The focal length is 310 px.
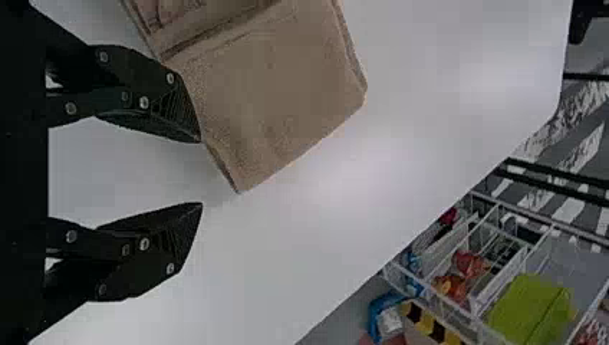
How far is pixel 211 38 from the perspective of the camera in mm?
235

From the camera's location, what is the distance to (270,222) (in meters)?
0.373

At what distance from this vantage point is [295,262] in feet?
1.363

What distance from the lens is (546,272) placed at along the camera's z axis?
1.656 m

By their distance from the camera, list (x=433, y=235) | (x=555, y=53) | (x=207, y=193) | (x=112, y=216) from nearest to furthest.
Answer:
1. (x=112, y=216)
2. (x=207, y=193)
3. (x=555, y=53)
4. (x=433, y=235)

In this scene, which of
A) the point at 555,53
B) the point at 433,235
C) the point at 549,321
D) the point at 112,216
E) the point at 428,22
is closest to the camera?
the point at 112,216

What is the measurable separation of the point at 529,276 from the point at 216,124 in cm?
169.4

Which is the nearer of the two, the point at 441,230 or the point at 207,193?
the point at 207,193

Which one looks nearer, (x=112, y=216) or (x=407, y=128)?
(x=112, y=216)

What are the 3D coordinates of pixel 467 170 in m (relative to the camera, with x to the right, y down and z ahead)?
(0.301, -0.002, 0.590)

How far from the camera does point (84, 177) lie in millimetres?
254

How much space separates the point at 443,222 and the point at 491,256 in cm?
59.5

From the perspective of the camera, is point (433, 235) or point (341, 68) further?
point (433, 235)

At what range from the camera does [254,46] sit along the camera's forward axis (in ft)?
0.818

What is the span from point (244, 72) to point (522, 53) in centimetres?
56.8

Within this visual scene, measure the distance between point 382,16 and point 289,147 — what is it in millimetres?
209

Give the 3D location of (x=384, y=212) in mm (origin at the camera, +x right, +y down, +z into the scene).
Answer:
(117, 64, 487)

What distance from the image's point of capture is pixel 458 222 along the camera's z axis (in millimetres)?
2060

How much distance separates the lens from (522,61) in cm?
58.0

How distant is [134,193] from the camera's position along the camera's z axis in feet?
0.917

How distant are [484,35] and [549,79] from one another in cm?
29.1

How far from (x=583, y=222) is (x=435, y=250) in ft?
13.380

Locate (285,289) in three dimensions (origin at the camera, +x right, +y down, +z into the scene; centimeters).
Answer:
(-3.3, 16.0, 42.1)
